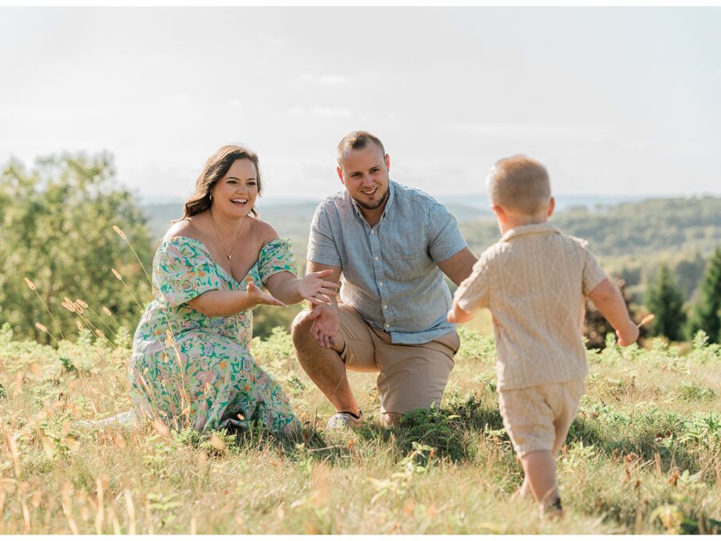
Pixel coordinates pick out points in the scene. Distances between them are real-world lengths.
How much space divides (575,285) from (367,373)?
3691mm

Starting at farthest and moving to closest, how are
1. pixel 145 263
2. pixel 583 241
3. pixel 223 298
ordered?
pixel 145 263 → pixel 223 298 → pixel 583 241

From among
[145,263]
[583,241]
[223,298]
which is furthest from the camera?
[145,263]

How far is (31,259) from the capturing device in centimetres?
3079

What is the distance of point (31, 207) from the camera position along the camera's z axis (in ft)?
105

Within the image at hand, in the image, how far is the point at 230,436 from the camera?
443cm

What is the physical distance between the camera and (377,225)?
225 inches

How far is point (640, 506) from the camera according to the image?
12.0ft

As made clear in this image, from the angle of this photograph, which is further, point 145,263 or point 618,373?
point 145,263

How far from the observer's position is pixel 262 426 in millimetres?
4890

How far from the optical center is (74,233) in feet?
103

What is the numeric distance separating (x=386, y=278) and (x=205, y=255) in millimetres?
1404

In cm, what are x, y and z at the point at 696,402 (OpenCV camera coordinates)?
(259, 102, 588)

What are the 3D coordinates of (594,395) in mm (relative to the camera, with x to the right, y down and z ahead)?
(1831, 980, 5965)

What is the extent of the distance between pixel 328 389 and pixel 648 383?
2729mm

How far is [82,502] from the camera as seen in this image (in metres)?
3.55

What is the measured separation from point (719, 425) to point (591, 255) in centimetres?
201

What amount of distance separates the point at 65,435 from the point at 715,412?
433 cm

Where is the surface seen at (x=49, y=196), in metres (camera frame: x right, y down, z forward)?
(-13.07, -3.13, 32.39)

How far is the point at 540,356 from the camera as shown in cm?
352

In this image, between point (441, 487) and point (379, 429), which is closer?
point (441, 487)

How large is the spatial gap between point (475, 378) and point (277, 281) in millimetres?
1979

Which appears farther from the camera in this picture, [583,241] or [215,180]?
[215,180]
